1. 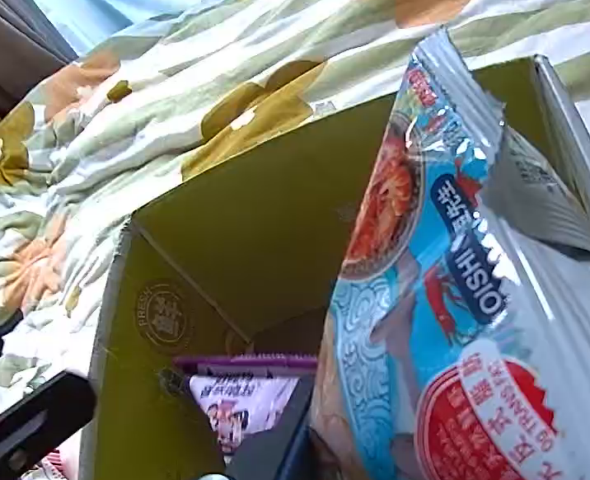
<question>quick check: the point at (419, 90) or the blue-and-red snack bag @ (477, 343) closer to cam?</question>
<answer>The blue-and-red snack bag @ (477, 343).</answer>
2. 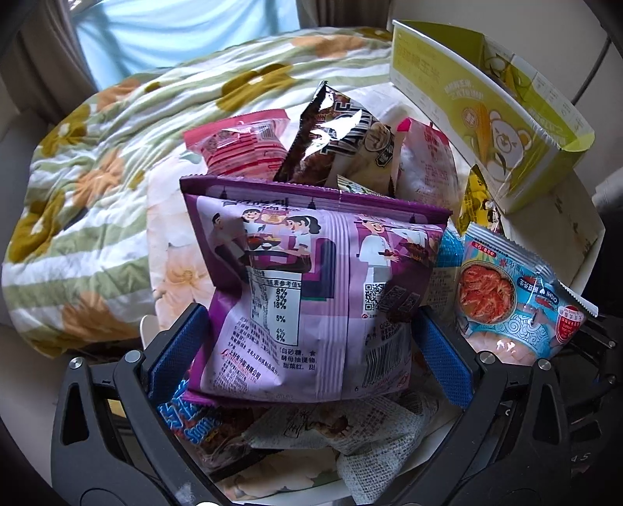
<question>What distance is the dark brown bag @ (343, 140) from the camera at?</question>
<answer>7.2 inches.</answer>
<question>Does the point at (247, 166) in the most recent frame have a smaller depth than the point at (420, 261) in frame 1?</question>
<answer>No.</answer>
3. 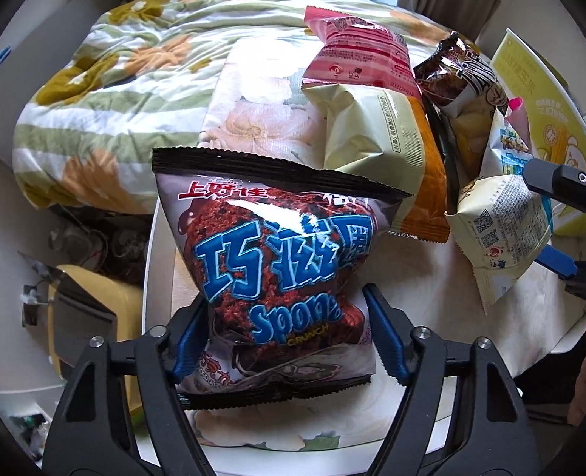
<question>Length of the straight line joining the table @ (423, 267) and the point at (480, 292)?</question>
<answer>2.2 inches.</answer>
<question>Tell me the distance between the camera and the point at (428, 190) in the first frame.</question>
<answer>3.5 inches.</answer>
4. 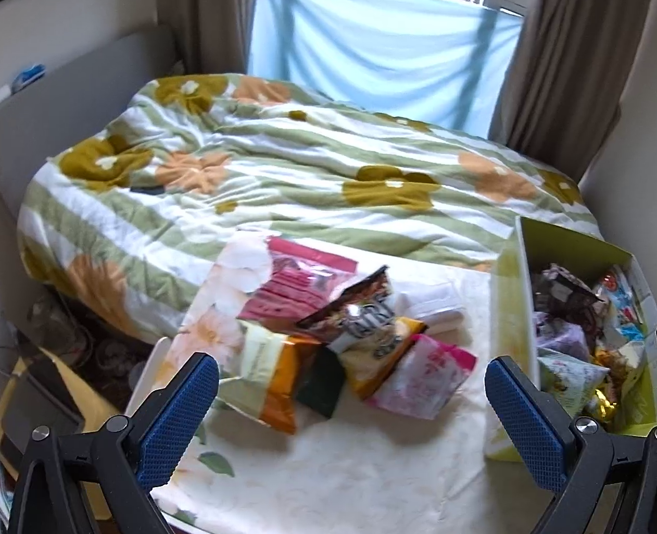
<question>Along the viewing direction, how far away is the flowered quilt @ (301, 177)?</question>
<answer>37.9 inches.</answer>
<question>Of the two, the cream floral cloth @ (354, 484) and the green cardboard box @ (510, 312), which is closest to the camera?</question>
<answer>The cream floral cloth.</answer>
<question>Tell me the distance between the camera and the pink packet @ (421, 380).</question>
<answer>12.7 inches.</answer>
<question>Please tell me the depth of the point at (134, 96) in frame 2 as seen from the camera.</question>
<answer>26.6 inches.</answer>
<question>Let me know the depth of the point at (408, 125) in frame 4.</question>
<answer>47.8 inches.</answer>
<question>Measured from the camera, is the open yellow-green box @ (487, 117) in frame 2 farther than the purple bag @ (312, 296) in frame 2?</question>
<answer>Yes.</answer>
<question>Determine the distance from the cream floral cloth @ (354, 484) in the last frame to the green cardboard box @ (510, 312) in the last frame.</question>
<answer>11.1 inches.</answer>
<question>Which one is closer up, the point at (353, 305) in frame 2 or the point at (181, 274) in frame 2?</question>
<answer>The point at (353, 305) in frame 2.</answer>
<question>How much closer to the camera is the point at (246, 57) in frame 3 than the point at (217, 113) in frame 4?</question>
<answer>35.9 inches.</answer>
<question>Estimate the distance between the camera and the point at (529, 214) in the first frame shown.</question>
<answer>3.0 inches.</answer>
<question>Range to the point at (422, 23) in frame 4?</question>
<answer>43.3 inches.</answer>
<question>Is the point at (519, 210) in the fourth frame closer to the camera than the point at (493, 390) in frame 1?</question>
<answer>No.</answer>
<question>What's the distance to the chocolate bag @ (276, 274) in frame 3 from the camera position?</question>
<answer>3.0 inches.</answer>
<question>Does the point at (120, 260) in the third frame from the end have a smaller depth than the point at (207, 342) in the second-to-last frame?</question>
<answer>No.</answer>
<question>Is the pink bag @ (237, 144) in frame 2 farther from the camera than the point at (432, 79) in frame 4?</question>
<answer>No.</answer>
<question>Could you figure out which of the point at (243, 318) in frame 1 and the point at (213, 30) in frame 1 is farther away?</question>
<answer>The point at (213, 30) in frame 1.</answer>
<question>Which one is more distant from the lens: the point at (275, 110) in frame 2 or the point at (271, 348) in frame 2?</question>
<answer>The point at (275, 110) in frame 2.</answer>
